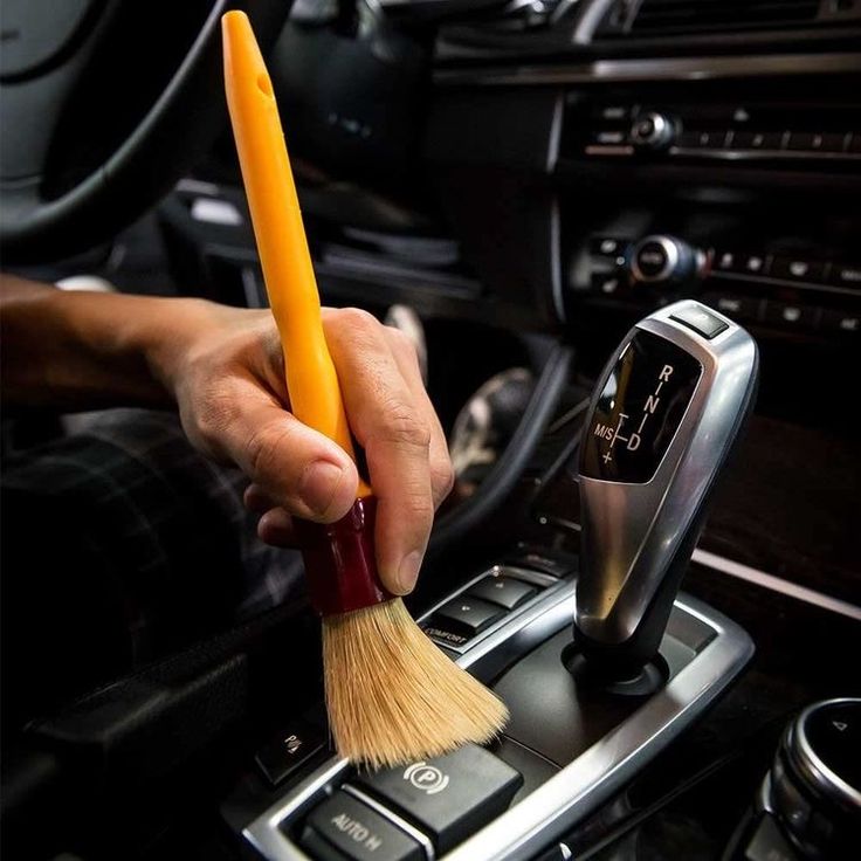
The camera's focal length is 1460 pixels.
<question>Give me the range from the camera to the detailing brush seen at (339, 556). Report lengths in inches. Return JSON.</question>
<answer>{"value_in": 17.3}</answer>
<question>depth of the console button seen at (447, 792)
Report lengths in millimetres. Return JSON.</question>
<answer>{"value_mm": 432}</answer>
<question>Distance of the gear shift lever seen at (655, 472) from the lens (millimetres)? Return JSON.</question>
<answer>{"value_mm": 459}</answer>
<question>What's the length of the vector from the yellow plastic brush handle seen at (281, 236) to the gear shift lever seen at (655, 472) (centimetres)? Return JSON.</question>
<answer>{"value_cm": 13.7}</answer>
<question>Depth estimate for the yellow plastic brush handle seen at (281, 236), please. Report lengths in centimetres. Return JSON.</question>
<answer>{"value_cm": 43.7}</answer>
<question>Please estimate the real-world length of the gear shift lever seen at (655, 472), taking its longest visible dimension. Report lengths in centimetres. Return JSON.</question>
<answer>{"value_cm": 12.0}</answer>
